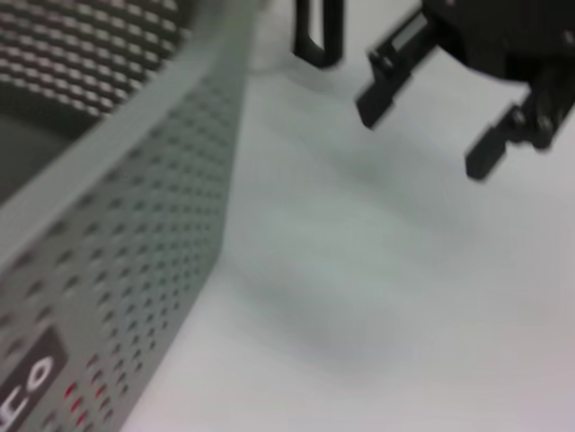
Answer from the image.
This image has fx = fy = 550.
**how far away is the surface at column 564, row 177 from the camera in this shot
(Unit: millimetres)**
398 mm

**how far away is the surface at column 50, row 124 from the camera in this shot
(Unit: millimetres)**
337 mm

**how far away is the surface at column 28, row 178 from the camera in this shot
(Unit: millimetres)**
320 mm

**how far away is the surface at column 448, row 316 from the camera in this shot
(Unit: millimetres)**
301 mm

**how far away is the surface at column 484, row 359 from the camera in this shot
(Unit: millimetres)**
285 mm

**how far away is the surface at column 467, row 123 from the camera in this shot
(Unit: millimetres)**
427 mm

